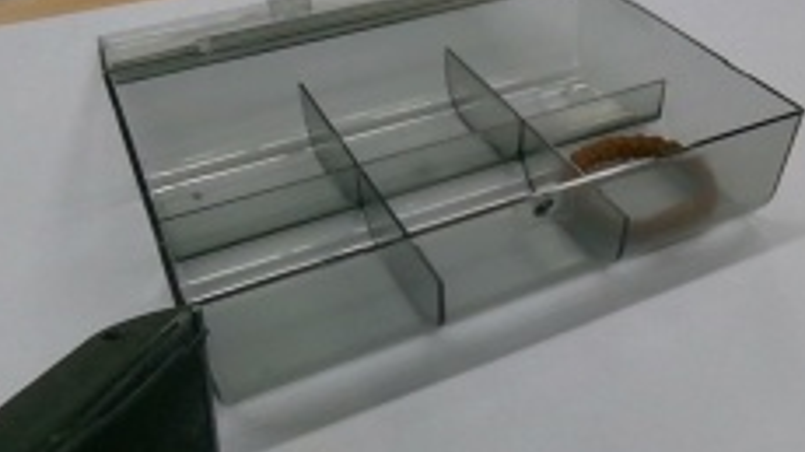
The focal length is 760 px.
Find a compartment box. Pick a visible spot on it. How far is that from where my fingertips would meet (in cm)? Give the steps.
Where the fingertips would meet: pixel (544, 338), depth ~ 11.4 cm
Compartment box: pixel (470, 96), depth ~ 28.6 cm
Ahead = object depth - fingertip depth = 28.6 - 11.4 = 17.2 cm
Right of the fingertips ~ -1.3 cm
Down from the fingertips ~ -7.9 cm
Distance = sqrt(ahead**2 + right**2 + down**2) = sqrt(17.2**2 + (-1.3)**2 + (-7.9)**2) = 19.0 cm
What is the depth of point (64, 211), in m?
0.262
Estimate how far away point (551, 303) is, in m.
0.229
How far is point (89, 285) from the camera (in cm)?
23.5
